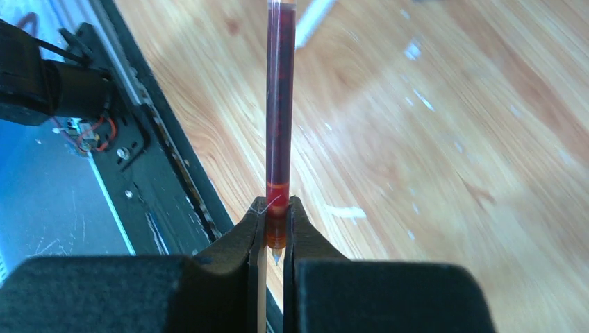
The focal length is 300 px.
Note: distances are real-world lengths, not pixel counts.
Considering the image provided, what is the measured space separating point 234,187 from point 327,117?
0.119 meters

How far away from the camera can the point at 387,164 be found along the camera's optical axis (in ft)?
0.774

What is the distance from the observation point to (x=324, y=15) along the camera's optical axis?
251mm

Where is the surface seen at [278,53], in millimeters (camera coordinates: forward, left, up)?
(99, 4, 37)

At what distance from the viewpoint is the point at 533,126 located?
193mm

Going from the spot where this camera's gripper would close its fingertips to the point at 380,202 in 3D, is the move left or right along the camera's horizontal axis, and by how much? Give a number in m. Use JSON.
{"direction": "right", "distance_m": 0.077}

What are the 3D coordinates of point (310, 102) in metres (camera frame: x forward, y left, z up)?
(0.262, -0.017, 0.055)

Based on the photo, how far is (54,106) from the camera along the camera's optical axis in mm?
312

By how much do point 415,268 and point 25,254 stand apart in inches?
26.74

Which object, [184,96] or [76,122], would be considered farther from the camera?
[76,122]

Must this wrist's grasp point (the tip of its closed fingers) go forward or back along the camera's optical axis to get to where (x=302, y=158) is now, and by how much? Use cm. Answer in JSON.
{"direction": "forward", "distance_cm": 12.0}

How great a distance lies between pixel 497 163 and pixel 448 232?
5.9cm

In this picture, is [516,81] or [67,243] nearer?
[516,81]

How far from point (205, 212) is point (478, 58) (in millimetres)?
287

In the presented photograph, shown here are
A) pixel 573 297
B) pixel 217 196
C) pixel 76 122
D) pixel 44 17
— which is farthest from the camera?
pixel 44 17

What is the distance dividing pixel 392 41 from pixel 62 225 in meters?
0.514

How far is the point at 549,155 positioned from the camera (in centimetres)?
19.0

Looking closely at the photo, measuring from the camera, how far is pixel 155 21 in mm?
342

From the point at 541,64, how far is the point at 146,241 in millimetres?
411

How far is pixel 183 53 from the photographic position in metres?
0.326

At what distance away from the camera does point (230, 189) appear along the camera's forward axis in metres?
0.306

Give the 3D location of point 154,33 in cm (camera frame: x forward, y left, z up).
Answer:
(34.4, 15.9, 15.2)

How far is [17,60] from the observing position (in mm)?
271

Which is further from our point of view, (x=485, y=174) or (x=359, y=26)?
(x=359, y=26)

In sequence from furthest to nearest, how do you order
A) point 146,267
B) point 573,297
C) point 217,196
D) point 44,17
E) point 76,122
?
point 44,17 → point 76,122 → point 217,196 → point 573,297 → point 146,267

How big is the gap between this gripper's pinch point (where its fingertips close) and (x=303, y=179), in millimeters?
121

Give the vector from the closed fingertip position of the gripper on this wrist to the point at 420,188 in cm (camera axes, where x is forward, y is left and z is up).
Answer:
(7.7, -10.3, 0.2)
